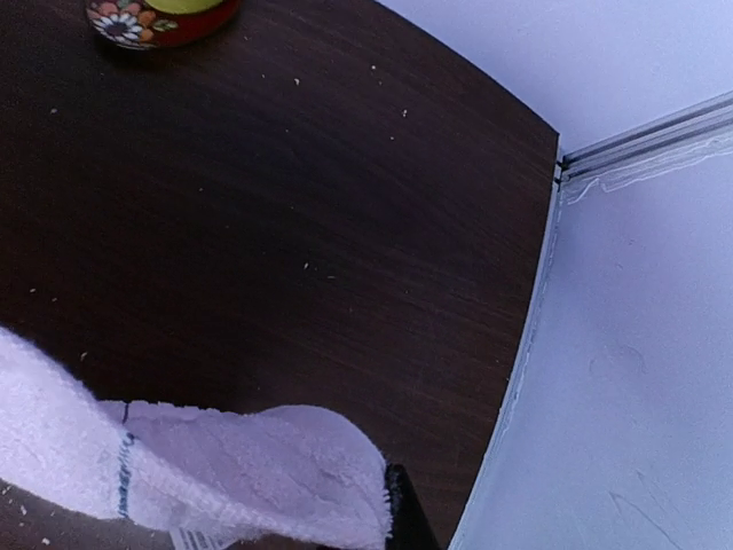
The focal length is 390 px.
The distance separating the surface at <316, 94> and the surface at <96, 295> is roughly 257 millimetres.
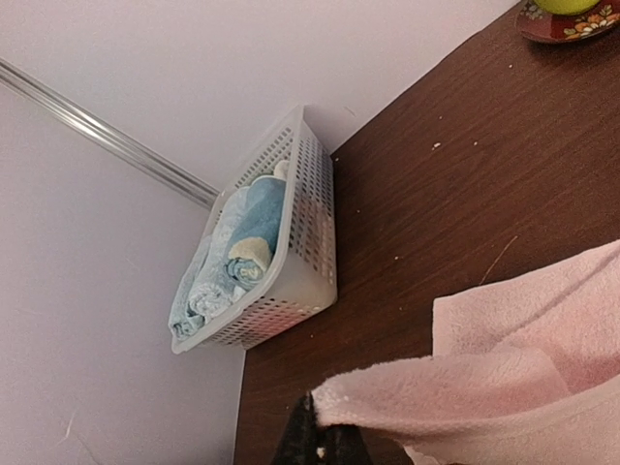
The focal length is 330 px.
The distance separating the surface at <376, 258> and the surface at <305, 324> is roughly 117 millimetres.
